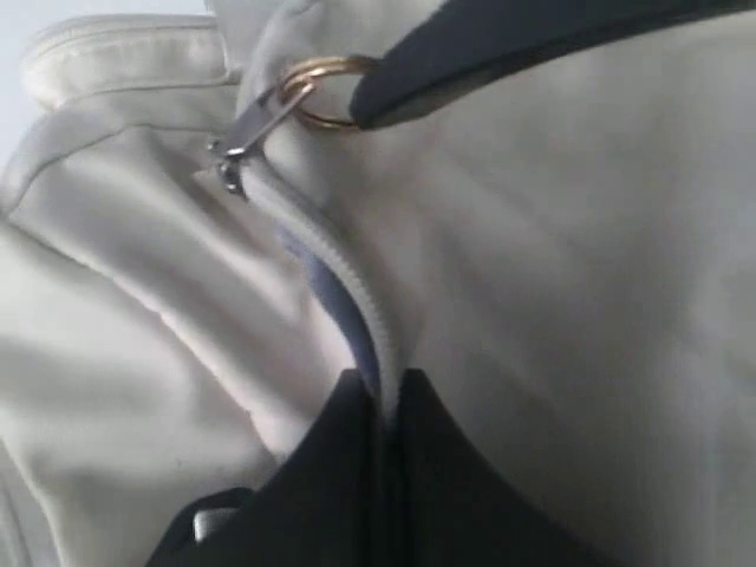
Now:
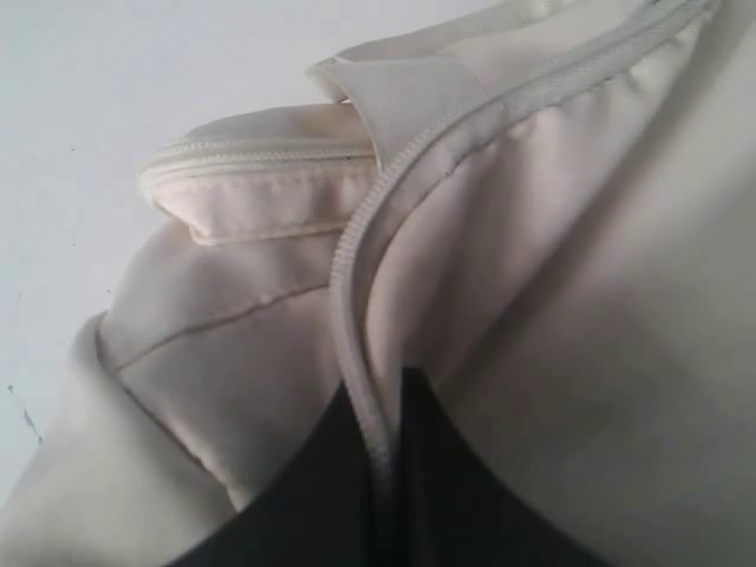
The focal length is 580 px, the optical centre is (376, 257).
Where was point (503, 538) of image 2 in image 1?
on the gripper
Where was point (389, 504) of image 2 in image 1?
on the gripper
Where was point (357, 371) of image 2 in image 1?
moved
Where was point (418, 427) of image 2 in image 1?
on the gripper
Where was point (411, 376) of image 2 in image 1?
on the gripper
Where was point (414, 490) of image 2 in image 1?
on the gripper
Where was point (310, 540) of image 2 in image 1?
on the gripper
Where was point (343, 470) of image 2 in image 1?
on the gripper
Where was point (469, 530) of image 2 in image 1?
on the gripper
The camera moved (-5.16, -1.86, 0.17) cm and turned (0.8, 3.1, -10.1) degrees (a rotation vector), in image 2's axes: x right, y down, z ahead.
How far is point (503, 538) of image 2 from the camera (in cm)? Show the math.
Same point in image 1: it moves with the camera, so can't triangulate
Estimated depth ≈ 6.4 cm
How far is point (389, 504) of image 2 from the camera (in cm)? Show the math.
Same point in image 1: it moves with the camera, so can't triangulate
Estimated depth ≈ 9.7 cm
